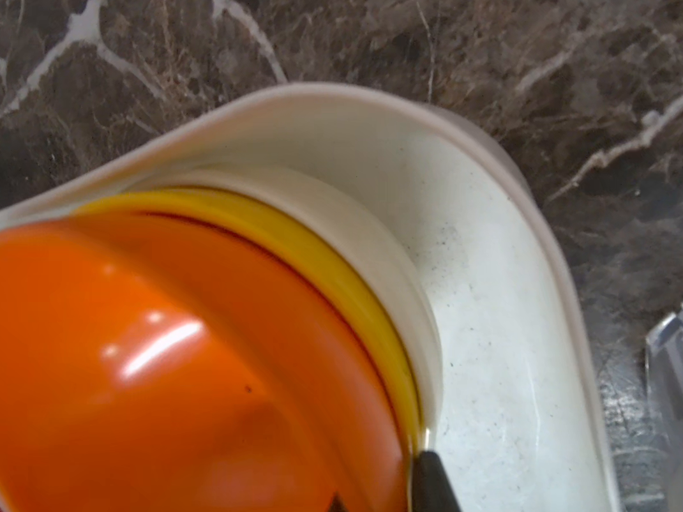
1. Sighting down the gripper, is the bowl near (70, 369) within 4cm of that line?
no
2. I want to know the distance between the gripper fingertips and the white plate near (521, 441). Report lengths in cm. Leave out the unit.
9.7
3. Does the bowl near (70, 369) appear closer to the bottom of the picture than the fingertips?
no
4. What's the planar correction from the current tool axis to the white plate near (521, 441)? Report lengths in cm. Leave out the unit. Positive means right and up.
(5.2, -6.0)
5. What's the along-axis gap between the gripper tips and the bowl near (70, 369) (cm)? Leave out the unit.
1.9
